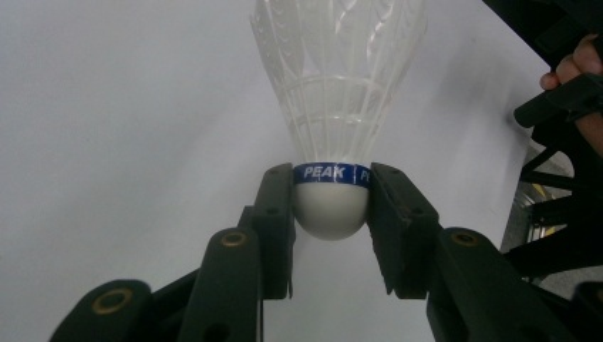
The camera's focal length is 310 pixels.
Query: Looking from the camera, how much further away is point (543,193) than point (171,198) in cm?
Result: around 141.9 centimeters
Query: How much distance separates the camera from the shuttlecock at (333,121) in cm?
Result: around 9.2 centimeters
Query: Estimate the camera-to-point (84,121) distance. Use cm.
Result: around 16.7 centimeters
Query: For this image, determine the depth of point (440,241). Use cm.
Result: around 6.9 centimeters
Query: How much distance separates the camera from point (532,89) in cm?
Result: around 36.2 centimeters
